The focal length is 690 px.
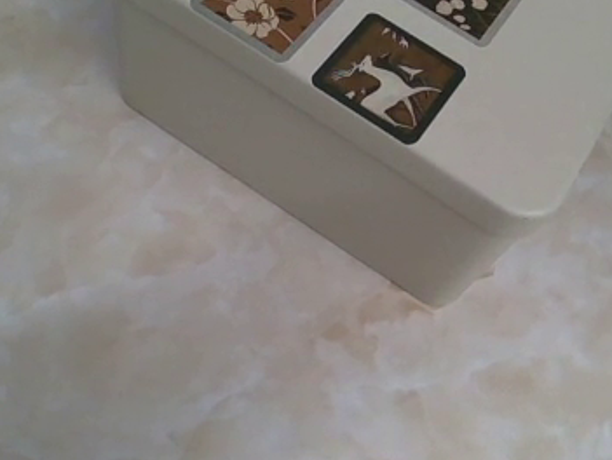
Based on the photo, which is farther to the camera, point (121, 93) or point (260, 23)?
point (121, 93)

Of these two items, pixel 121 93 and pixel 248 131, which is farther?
pixel 121 93

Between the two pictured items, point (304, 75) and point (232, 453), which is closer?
point (304, 75)

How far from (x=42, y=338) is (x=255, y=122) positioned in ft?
0.367

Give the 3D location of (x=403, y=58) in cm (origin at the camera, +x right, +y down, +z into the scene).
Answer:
(3.2, -5.6, 22.7)

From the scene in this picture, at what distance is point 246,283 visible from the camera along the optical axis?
10.76 inches

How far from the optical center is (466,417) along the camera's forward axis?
26.3 cm

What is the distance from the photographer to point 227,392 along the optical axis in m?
0.252

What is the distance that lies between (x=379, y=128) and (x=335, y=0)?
52 millimetres

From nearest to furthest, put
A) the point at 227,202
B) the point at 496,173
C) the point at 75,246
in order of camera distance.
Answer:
the point at 496,173 < the point at 75,246 < the point at 227,202

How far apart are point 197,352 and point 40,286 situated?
0.214 ft

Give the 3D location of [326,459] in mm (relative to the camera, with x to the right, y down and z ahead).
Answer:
(7, 83, 247)

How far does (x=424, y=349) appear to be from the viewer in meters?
0.273

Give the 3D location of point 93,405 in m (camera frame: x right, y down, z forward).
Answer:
(-0.076, 0.063, 0.242)

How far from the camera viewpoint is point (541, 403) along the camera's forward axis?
0.271m

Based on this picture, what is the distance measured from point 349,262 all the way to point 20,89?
0.532 feet

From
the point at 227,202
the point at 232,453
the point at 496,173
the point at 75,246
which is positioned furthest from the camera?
the point at 227,202

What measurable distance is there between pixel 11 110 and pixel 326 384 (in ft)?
0.579

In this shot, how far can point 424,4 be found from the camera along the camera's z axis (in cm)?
24.0

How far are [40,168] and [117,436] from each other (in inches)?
4.55

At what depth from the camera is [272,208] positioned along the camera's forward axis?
0.291 metres

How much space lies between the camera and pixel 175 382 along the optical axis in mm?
250

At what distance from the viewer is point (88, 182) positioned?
11.10 inches
